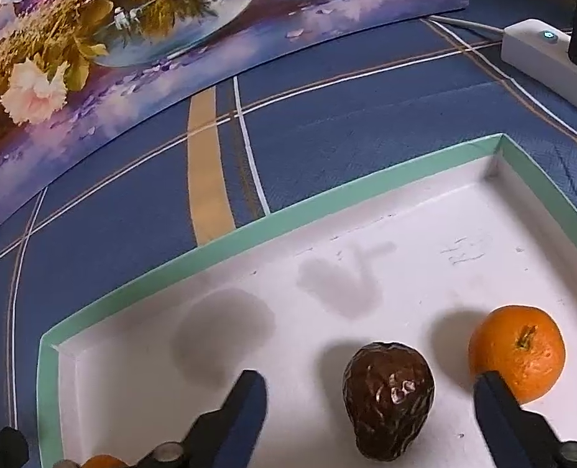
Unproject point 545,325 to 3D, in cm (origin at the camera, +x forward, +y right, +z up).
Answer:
(11.2, 9.2, -3.2)

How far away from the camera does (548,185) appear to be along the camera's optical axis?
0.150 metres

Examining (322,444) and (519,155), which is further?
(519,155)

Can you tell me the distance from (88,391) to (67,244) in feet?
0.445

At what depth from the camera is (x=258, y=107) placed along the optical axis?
0.294 m

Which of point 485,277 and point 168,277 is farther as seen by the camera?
point 168,277

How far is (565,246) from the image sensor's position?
5.78 inches

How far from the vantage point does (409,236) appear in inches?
7.38

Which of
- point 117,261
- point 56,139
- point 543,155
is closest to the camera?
point 543,155

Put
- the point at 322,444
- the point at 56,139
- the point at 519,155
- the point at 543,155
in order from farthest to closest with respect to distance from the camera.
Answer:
the point at 56,139
the point at 543,155
the point at 519,155
the point at 322,444

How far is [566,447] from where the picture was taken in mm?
54

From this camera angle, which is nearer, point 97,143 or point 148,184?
point 148,184

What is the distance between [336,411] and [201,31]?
327 millimetres

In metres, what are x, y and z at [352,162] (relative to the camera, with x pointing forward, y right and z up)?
(0.225, 0.037, 0.043)

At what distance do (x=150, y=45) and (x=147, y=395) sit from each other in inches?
11.56

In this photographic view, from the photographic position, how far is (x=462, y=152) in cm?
17.9

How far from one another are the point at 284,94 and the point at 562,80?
0.709 ft

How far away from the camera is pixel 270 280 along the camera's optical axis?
19.9 cm

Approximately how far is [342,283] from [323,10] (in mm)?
271

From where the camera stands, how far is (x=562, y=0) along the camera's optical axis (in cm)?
32.2

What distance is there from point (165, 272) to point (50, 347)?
0.097 meters

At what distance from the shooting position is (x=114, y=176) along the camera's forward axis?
0.311m

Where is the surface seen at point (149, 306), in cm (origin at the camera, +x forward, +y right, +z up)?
(20.4, -8.0, -3.9)
